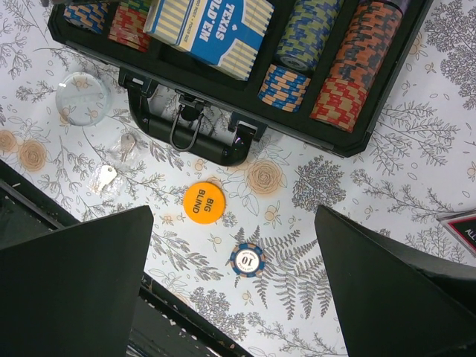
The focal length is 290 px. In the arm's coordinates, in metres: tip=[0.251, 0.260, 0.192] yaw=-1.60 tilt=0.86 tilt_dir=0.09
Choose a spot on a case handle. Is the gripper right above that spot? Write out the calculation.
Case handle: at (186, 131)
Spot straight below the gripper: (256, 189)
Offset right in the picture ≈ -0.072 m
Offset up in the picture ≈ 0.063 m
Picture right, in the arm's axes = (cos(yaw), sin(yaw)) = (cos(-1.60), sin(-1.60)) = (-0.029, -1.000)
Picture up, in the arm's axes = (-sin(yaw), cos(yaw)) = (1.000, -0.029)
Move = offset right * picture right + offset up * picture up = -0.072 * (-0.029, -1.000) + 0.063 * (1.000, -0.029) = (0.065, 0.070) m
Target = tip + move = (0.251, 0.260) + (0.065, 0.070) = (0.316, 0.330) m
Length of the move = sqrt(0.065^2 + 0.070^2) = 0.096 m
Lined up (within 0.02 m)? 0.096 >= 0.02, so no
